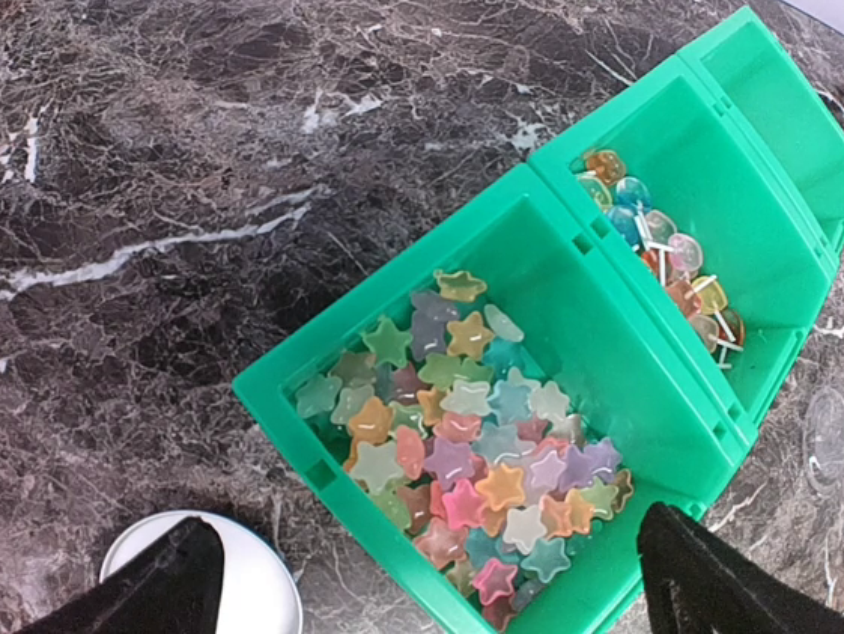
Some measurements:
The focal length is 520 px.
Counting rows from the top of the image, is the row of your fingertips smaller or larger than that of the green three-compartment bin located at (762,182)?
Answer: Larger.
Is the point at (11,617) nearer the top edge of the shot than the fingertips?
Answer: No.
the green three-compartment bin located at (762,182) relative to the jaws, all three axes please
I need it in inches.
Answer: Right 6.4 in; up 1.6 in; forward 5.9 in.
